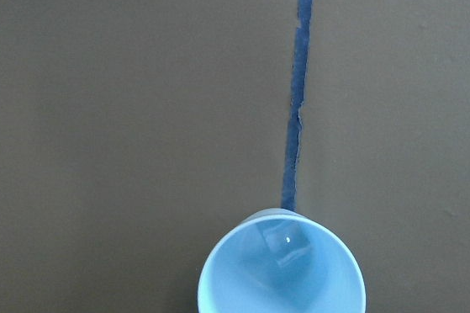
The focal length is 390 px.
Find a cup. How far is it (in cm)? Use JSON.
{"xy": [281, 279], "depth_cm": 25.4}
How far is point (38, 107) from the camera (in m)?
0.270
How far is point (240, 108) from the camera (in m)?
0.263
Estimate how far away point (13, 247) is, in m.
0.269
